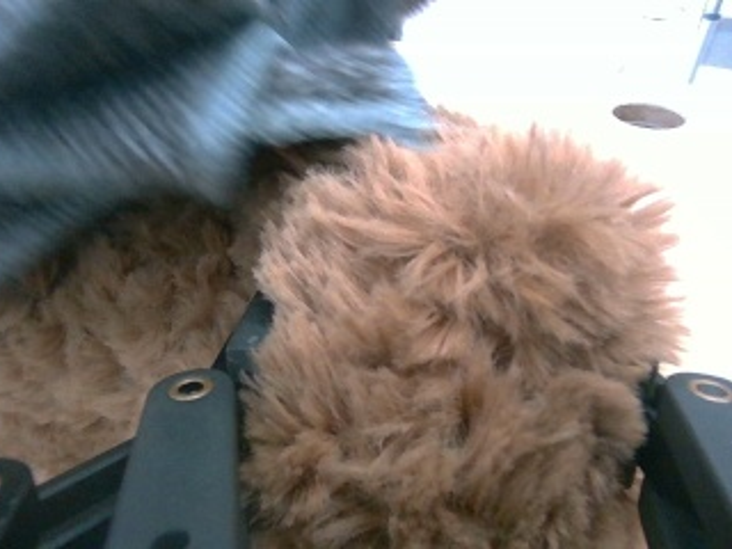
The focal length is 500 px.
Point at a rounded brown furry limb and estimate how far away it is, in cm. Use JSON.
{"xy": [463, 273], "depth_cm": 7.0}
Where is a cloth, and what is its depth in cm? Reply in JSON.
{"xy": [172, 76], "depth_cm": 7.8}
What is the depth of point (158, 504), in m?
0.049
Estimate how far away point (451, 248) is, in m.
0.071
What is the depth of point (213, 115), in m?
0.078
